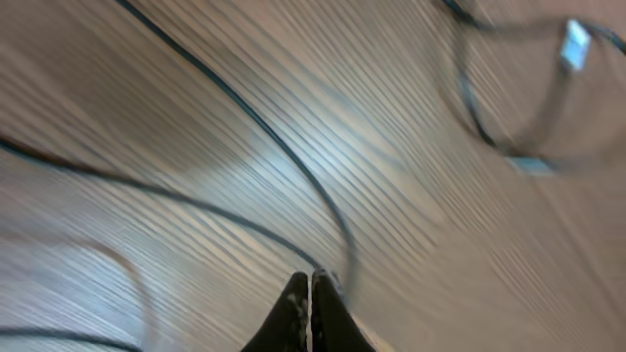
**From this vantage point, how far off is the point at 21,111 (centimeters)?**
I'd estimate 18.0 centimeters.

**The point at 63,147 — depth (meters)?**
It's 0.190 meters away.

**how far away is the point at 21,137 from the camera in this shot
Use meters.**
Somewhere near 0.183 meters.

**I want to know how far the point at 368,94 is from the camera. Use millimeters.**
Close to 235 millimeters.

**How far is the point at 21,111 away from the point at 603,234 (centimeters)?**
It comes to 53.5 centimeters.

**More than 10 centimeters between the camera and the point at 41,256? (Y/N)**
Y

